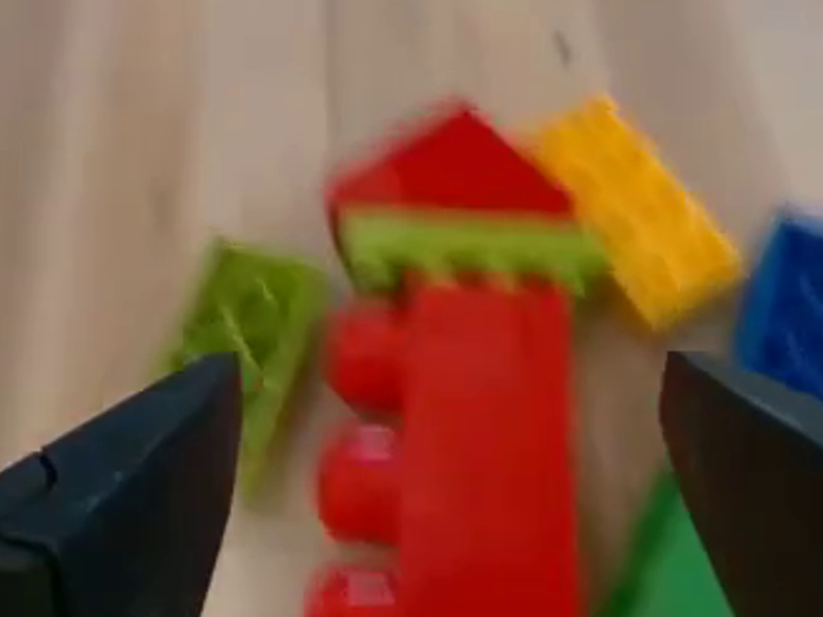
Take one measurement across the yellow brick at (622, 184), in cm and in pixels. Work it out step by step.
Actual size ≈ 6.5 cm
Opposite edges: (573, 109), (701, 307)
Apparent size = √((701 - 573)² + (307 - 109)²) = 236 px
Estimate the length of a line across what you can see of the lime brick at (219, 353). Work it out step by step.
Actual size ≈ 3.3 cm
Opposite edges: (176, 336), (295, 383)
Apparent size = √((295 - 176)² + (383 - 336)²) = 128 px
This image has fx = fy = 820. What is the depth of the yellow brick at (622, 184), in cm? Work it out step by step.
Distance from the camera = focal length × actual size / apparent size = 820 × 6.5 / 236 = 22.6 cm
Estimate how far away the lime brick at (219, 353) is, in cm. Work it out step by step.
Distance from the camera = focal length × actual size / apparent size = 820 × 3.3 / 128 = 21.1 cm
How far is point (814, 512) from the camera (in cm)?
7.5
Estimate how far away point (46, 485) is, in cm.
6.8
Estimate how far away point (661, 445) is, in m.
0.21
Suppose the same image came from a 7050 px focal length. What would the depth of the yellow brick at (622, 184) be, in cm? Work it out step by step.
Distance from the camera = focal length × actual size / apparent size = 7050 × 6.5 / 236 = 194.2 cm
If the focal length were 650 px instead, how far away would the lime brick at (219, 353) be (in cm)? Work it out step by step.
Distance from the camera = focal length × actual size / apparent size = 650 × 3.3 / 128 = 16.8 cm
